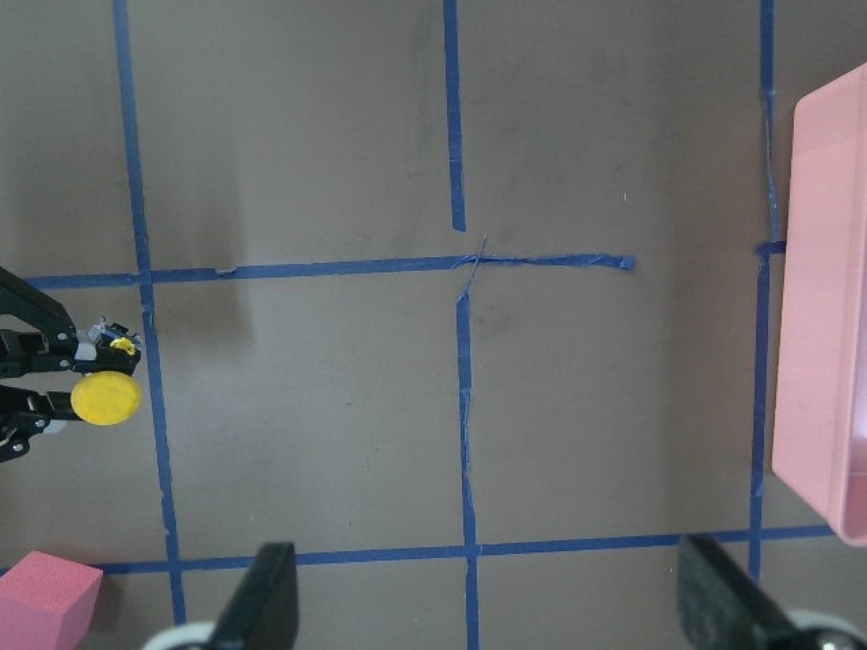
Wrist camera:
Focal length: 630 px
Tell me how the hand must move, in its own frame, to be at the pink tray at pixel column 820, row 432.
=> right 25.4 cm; down 4.5 cm; forward 27.7 cm
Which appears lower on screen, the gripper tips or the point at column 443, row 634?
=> the point at column 443, row 634
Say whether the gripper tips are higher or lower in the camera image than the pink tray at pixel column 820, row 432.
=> lower
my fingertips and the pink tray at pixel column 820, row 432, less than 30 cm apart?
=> no
